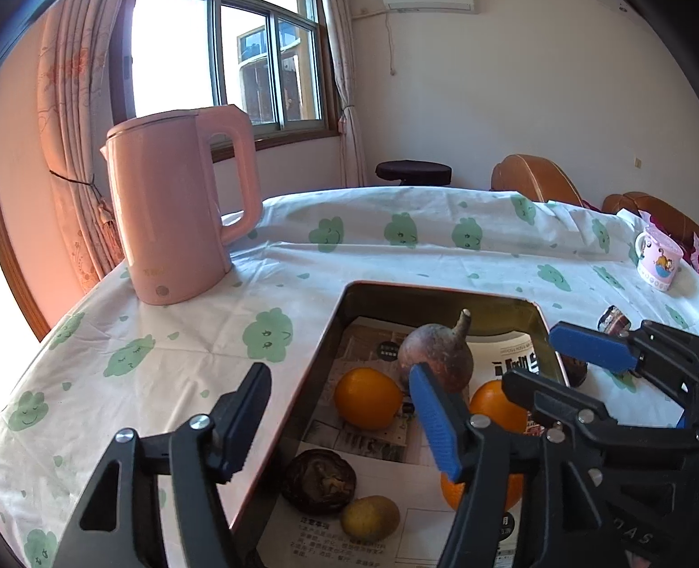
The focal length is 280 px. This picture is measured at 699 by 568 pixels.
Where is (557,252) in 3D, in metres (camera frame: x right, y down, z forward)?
(0.313, -0.051, 0.325)

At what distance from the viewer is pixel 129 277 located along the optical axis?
28.7 cm

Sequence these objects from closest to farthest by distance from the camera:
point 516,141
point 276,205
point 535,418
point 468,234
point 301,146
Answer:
1. point 535,418
2. point 468,234
3. point 276,205
4. point 301,146
5. point 516,141

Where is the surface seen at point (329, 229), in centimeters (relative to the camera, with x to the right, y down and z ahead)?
(-2.6, -7.2, 35.5)

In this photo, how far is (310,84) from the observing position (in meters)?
1.771

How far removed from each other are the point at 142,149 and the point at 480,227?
0.417 metres

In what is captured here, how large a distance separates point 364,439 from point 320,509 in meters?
0.054

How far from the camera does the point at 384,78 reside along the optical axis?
193.1 centimetres

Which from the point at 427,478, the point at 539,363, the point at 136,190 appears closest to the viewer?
the point at 427,478

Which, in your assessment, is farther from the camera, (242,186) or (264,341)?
(242,186)

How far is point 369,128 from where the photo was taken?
222.3cm

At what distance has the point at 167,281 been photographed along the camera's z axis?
10.18 inches

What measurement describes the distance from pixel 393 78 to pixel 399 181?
1.012 metres

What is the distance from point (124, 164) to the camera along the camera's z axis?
0.190 meters

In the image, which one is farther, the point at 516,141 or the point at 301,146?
the point at 516,141

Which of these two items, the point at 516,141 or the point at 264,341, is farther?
the point at 516,141

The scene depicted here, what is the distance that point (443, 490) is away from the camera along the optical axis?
0.098 meters

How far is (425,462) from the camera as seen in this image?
0.414 feet

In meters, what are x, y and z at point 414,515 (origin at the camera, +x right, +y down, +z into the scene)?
(0.035, 0.117, 0.100)

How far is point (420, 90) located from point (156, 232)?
2.472 metres

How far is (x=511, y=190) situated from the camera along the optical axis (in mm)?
1403

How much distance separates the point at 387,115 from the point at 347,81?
49.9 cm

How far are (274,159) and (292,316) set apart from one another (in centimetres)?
145.5
